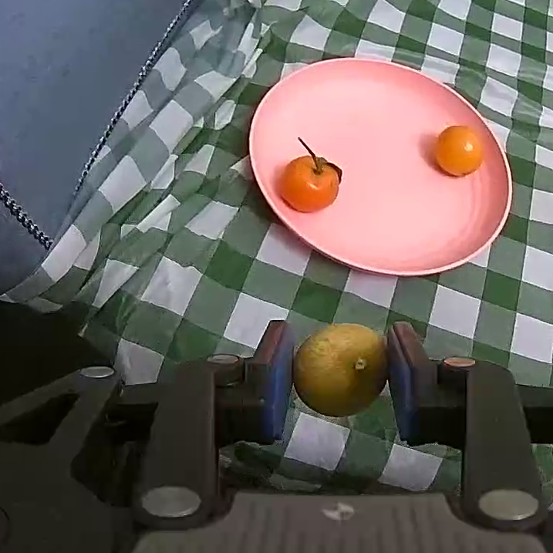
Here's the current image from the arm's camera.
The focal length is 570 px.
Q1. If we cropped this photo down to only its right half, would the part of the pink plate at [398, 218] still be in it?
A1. Yes

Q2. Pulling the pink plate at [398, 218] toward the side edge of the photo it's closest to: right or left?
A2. Right

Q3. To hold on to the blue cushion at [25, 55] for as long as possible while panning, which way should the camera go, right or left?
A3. Left

